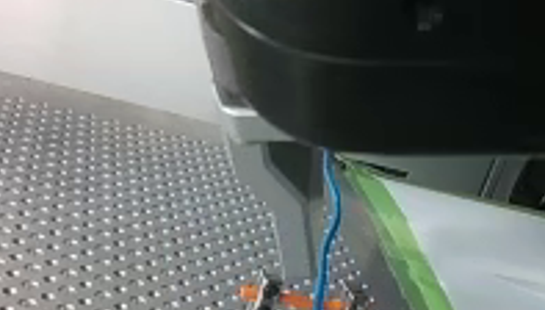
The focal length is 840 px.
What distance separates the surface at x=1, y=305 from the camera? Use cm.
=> Roughly 48.4 centimeters.
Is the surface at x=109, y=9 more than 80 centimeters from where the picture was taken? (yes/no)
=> Yes
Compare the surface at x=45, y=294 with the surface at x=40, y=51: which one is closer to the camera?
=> The surface at x=45, y=294 is in front.
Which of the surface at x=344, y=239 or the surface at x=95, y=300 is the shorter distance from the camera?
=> It's the surface at x=95, y=300.
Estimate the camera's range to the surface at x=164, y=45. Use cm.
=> Depth: 133.3 centimeters.
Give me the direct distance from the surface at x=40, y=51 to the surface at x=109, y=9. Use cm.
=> About 11.6 centimeters apart.
